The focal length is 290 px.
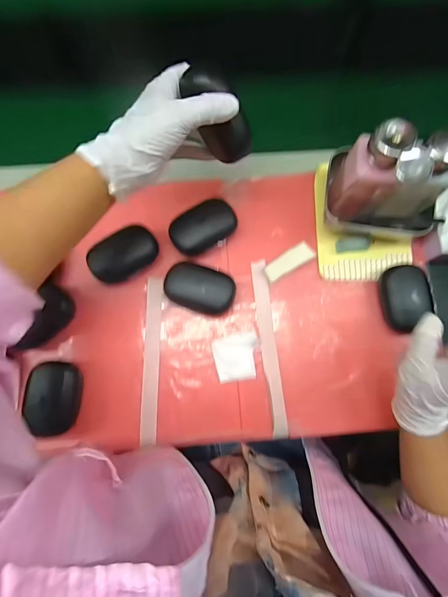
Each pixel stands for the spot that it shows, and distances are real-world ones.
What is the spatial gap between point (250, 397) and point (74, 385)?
0.691ft

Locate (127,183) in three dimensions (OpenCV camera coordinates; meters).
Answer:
(-0.083, -0.100, 0.266)

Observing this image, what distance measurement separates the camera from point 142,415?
1.182 ft

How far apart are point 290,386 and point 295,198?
0.25 meters

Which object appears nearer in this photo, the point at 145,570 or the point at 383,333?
the point at 145,570

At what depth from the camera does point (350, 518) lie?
0.23 m

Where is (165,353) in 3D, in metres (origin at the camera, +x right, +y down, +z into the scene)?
(-0.072, 0.070, 0.373)

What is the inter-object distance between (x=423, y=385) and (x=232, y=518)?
0.20m

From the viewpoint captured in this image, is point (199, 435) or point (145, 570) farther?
point (199, 435)

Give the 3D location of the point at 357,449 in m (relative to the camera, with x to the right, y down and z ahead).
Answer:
(0.243, 0.274, 0.503)

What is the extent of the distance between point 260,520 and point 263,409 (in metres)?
0.14

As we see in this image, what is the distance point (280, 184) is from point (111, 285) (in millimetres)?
266

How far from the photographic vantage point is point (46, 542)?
0.429 feet

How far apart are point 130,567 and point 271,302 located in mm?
292

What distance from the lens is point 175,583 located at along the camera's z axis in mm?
124

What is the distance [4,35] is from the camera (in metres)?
0.99

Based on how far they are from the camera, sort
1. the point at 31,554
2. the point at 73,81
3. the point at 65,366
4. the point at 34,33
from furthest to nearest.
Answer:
the point at 73,81, the point at 34,33, the point at 65,366, the point at 31,554

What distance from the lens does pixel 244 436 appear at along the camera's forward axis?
1.148 ft

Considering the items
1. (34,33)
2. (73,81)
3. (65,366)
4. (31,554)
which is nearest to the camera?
(31,554)

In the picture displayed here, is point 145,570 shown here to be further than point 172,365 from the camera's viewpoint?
No

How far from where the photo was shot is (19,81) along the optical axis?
108.6cm

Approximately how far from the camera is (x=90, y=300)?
1.255 feet

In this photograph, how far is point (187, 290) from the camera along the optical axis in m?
0.35
